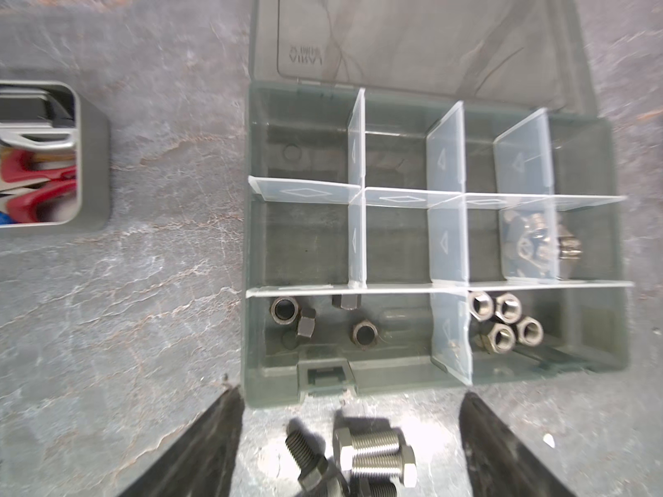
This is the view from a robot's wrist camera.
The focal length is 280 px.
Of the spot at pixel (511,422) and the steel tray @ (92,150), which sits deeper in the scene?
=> spot at pixel (511,422)
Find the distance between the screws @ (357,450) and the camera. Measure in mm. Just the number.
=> 208
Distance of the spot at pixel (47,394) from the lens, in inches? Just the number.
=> 7.9
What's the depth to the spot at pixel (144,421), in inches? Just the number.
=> 8.1
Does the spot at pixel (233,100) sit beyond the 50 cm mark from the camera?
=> No
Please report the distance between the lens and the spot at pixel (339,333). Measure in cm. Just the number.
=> 22.3
